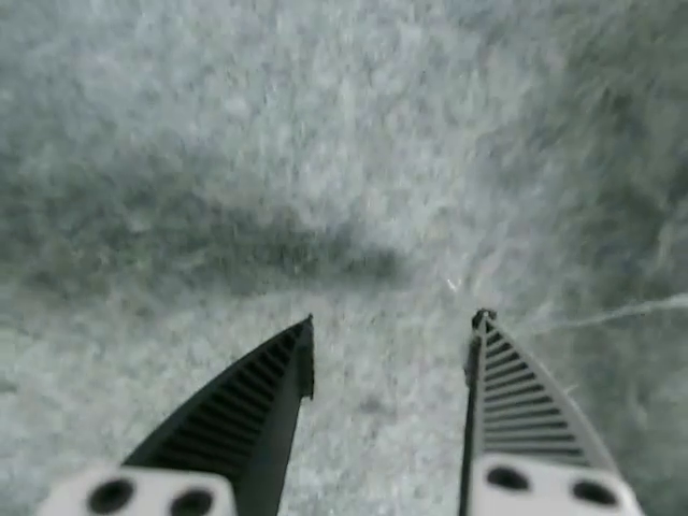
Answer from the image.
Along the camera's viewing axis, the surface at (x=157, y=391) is 6.1 in out.
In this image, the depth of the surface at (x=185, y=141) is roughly 5.6 in.
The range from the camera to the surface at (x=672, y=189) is 5.9 in.
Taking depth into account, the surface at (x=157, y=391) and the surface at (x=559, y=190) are 5.5 in apart.
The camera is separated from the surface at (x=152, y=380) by 6.0 in.
